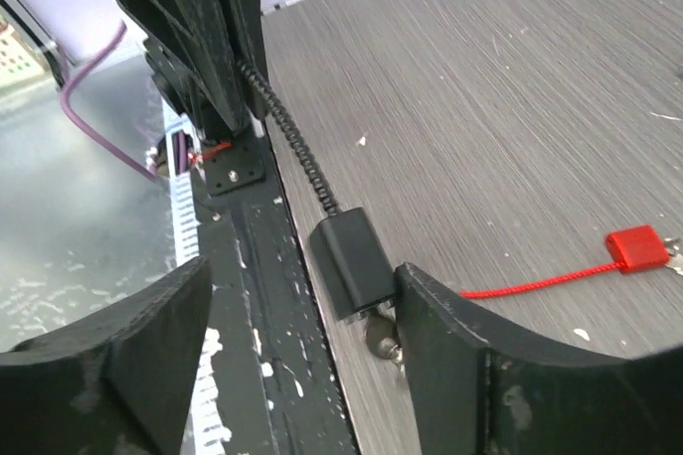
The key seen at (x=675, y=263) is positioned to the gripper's right.
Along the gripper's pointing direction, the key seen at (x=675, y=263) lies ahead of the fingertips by 105 mm.
